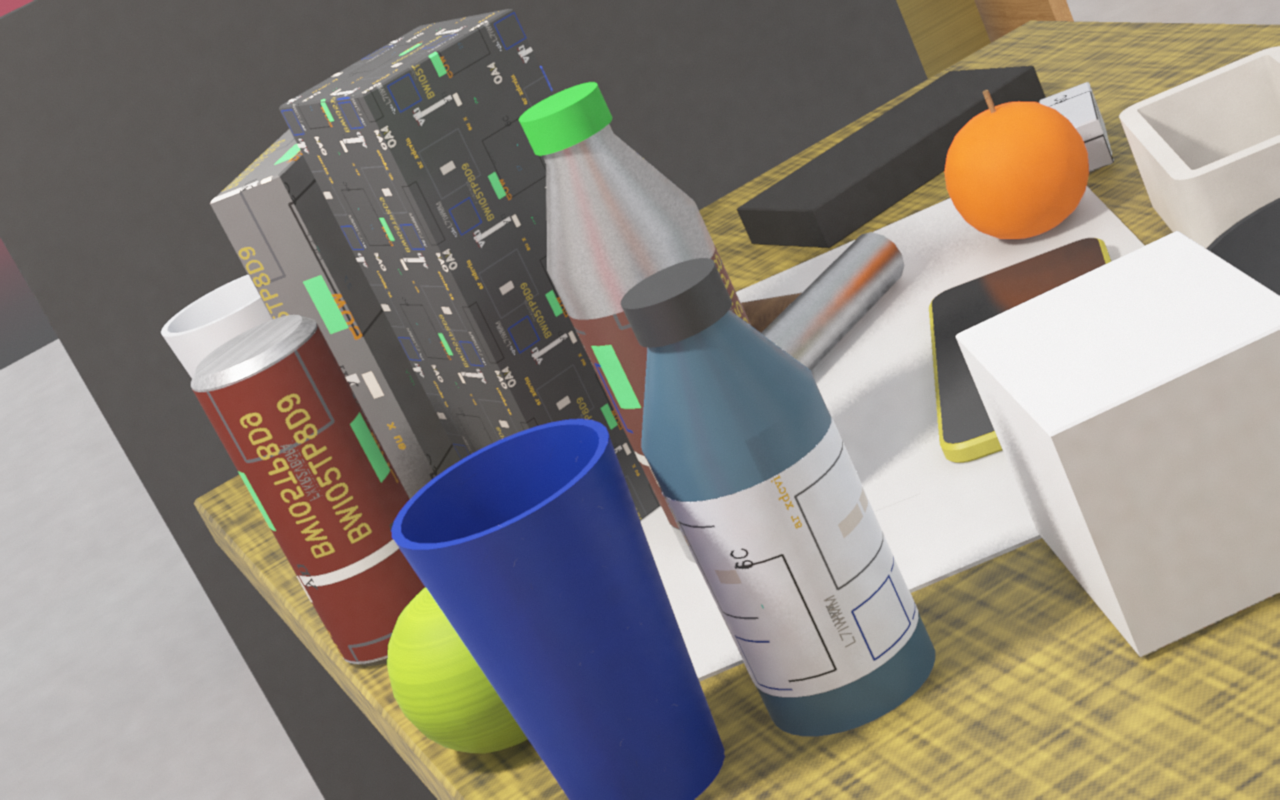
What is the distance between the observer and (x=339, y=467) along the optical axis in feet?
2.655

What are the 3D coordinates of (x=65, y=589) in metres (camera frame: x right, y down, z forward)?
(-0.915, 0.302, 3.414)

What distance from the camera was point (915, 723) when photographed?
2.080 ft

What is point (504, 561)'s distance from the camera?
605 mm

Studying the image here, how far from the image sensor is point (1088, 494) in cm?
59.2

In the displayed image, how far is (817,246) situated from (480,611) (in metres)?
0.491

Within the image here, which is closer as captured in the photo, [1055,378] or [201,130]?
[1055,378]

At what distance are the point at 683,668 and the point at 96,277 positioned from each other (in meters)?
0.731

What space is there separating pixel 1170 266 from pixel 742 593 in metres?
0.165

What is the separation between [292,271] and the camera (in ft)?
2.896

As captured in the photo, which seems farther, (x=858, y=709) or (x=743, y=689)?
(x=743, y=689)

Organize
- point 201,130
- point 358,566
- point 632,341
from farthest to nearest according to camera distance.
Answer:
point 201,130, point 358,566, point 632,341

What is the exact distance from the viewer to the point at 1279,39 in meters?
1.053

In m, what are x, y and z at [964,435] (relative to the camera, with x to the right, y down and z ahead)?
(0.117, 0.013, 0.775)

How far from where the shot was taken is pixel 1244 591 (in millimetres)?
608

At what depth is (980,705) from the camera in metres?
0.628

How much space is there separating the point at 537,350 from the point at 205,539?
0.566m
